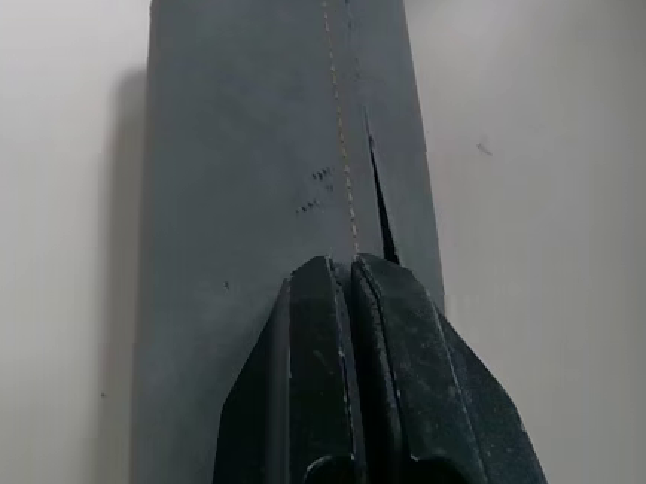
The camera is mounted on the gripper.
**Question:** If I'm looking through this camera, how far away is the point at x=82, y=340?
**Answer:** Roughly 143 millimetres.

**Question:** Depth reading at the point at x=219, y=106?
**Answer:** Roughly 112 millimetres.

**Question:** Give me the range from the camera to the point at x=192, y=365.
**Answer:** Roughly 96 millimetres.

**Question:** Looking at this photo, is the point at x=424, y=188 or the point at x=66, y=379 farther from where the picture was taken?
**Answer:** The point at x=66, y=379.

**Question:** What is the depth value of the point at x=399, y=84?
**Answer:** Roughly 121 millimetres.

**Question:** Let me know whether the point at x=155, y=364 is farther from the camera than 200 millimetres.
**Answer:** No.

